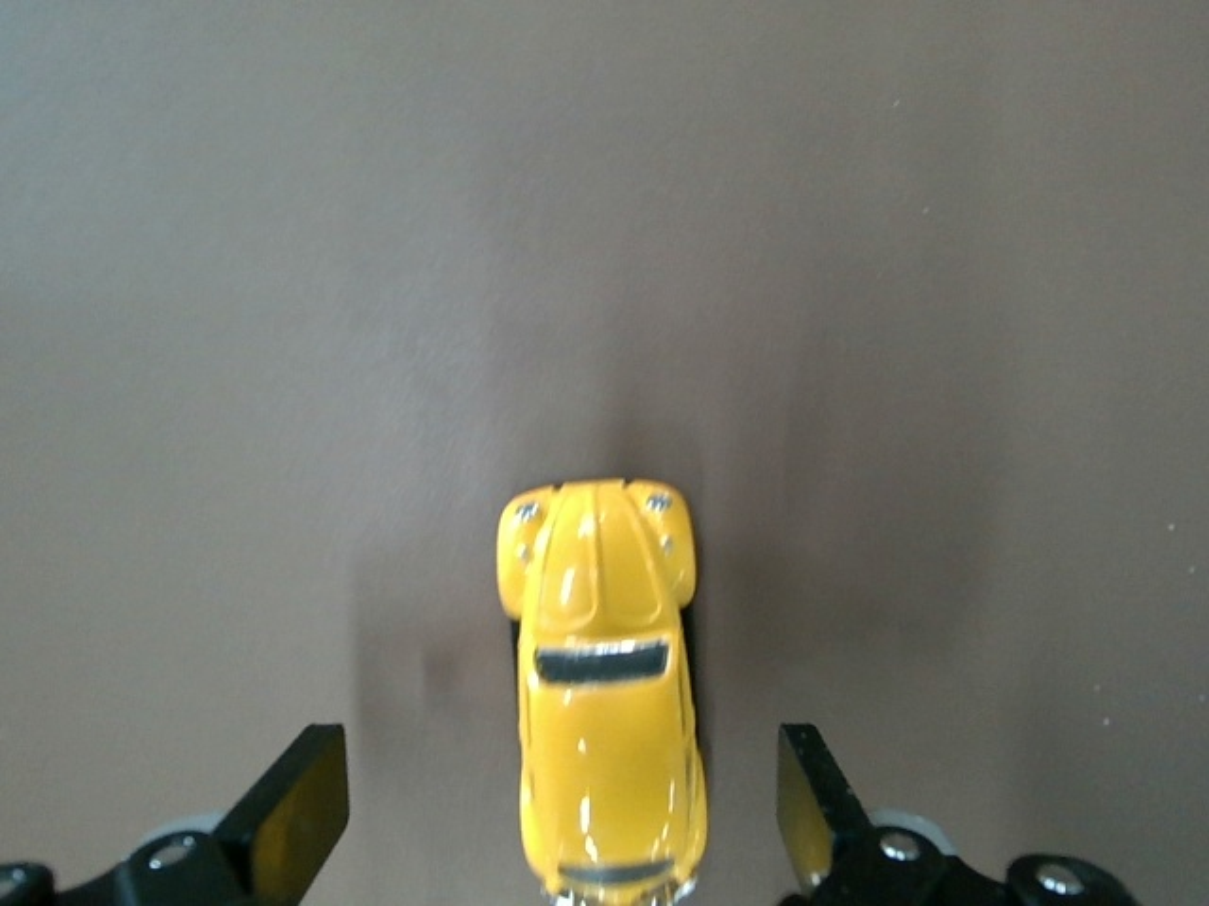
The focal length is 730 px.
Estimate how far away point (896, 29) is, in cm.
18.3
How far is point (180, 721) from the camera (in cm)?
18.9
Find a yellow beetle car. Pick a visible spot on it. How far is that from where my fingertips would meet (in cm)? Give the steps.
Where the fingertips would meet: at (564, 737), depth ≈ 16.4 cm
Yellow beetle car: at (594, 555), depth ≈ 16.6 cm
Forward = object depth − fingertip depth = 16.6 − 16.4 = 0.2 cm
Right of the fingertips ≈ 0.7 cm
Down from the fingertips ≈ -4.1 cm
Distance = √(forward² + right² + down²) = √(0.2² + 0.7² + (-4.1)²) = 4.2 cm
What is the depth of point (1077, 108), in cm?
18.4
